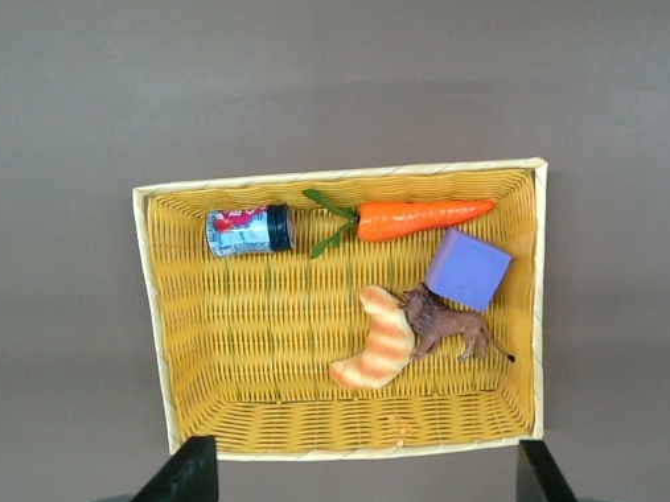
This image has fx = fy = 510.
Measure the sideways offset of the small can at pixel <254, 230> from the jaws.
A. right by 133 millimetres B. left by 133 millimetres
Answer:
B
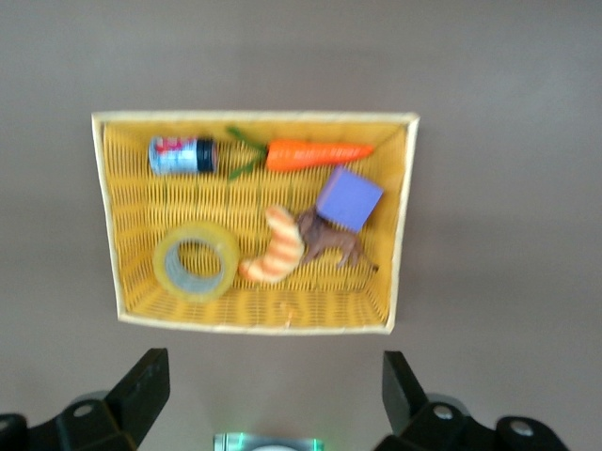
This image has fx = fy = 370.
Measure the sideways offset of the purple block at pixel <348, 199> from the jaws.
A. left by 70 millimetres B. right by 70 millimetres
Answer:
B
